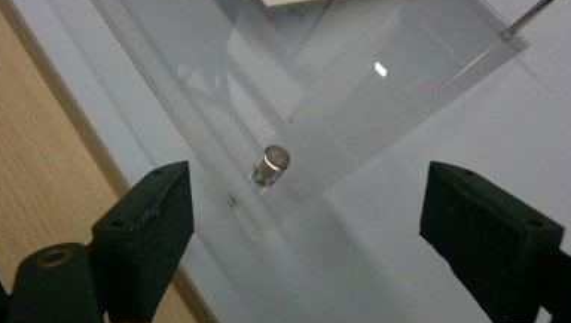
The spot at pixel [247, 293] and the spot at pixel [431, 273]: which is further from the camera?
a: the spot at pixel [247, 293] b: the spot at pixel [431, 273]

b: the spot at pixel [431, 273]

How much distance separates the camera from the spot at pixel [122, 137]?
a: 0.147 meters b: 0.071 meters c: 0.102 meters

a: 0.147 meters

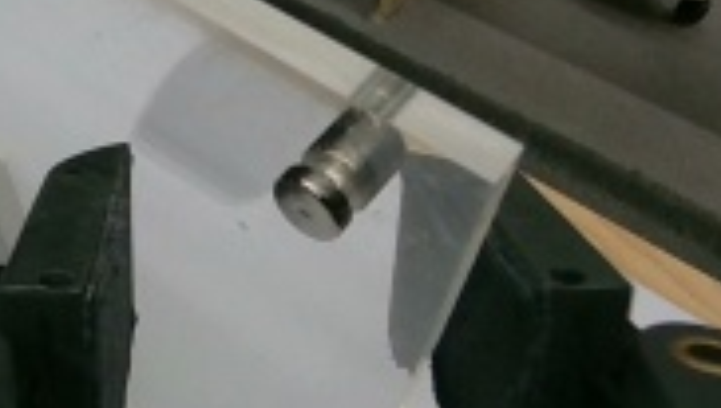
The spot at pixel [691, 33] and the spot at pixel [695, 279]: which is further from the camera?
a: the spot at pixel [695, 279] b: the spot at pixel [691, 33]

b: the spot at pixel [691, 33]

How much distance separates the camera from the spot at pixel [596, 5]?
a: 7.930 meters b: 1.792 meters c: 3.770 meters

b: 1.792 meters

